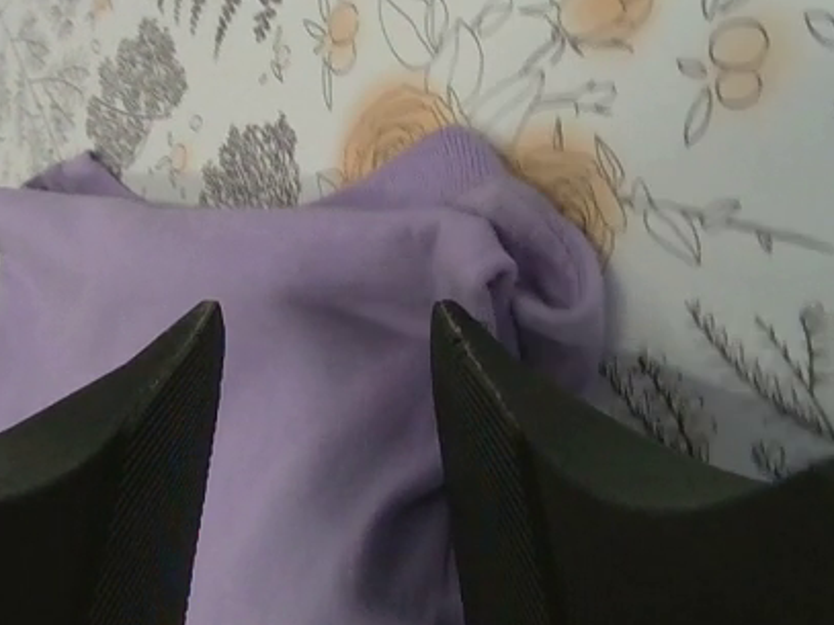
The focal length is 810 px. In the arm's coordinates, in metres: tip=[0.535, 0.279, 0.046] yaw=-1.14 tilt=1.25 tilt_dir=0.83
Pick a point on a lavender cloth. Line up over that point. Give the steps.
Lavender cloth: pixel (324, 593)
Spot straight below the gripper: (380, 324)
Offset right in the image: about -0.010 m
Offset up in the image: about -0.050 m
Image right, in the arm's axes = (cos(yaw), sin(yaw)) = (cos(-1.14), sin(-1.14)) = (0.418, -0.909)
Image up, in the arm's axes = (-sin(yaw), cos(yaw)) = (0.909, 0.418)
Move = offset right * image right + offset up * image up = -0.010 * (0.418, -0.909) + (-0.050) * (0.909, 0.418) = (-0.050, -0.012) m
New position = tip + move = (0.535, 0.279) + (-0.050, -0.012) = (0.485, 0.267) m
Length of the move = sqrt((-0.050)^2 + (-0.012)^2) = 0.051 m
Lined up before moving (within 0.02 m)? 0.051 >= 0.02, so no
